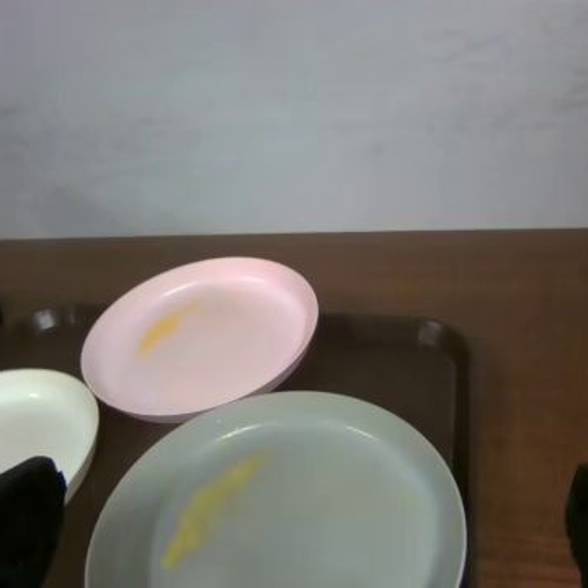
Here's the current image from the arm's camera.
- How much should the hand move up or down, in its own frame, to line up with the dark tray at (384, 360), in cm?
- Go 14.3cm down.
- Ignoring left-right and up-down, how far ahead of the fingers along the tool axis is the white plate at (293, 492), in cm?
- 15.4cm.
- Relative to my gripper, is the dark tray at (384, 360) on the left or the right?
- Right, no doubt.
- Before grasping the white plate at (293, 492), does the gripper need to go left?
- Yes
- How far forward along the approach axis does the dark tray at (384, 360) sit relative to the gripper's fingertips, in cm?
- 27.4cm.
